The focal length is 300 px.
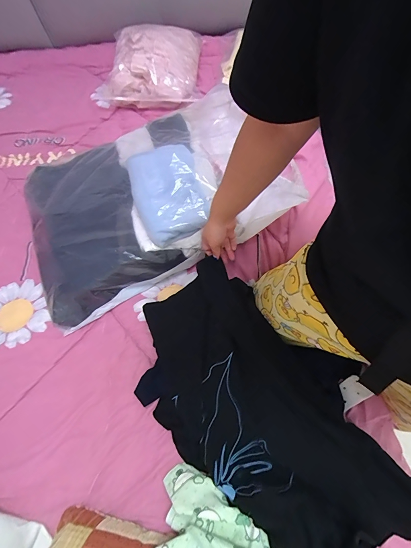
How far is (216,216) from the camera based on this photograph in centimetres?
55.9

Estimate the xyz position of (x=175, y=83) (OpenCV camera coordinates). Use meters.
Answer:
(-0.090, -0.575, 0.912)

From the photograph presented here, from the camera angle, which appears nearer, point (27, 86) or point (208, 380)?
point (208, 380)

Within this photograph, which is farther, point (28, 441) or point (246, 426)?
point (28, 441)

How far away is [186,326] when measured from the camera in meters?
0.638

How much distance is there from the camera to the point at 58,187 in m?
0.748

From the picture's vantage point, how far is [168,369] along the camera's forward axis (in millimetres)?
601

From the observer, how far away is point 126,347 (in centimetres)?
66.3

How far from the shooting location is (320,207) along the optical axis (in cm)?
75.8

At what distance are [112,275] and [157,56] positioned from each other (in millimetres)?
681

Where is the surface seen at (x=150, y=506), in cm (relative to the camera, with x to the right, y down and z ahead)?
(-9.7, 41.7, 52.5)

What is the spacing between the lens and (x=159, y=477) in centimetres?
54.3

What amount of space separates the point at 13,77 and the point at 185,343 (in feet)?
3.690

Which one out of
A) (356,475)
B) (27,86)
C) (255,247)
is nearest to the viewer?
(356,475)

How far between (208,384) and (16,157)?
88.0 centimetres

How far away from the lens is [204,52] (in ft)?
3.327

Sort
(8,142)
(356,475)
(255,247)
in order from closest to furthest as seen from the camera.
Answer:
(356,475)
(255,247)
(8,142)

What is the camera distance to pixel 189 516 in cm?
48.4

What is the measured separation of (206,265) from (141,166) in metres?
0.270

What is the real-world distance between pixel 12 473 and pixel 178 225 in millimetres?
576

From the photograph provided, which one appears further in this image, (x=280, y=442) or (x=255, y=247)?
(x=255, y=247)

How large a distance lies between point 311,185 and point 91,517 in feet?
2.777

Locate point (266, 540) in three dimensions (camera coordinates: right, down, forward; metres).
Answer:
(0.101, 0.436, 0.472)
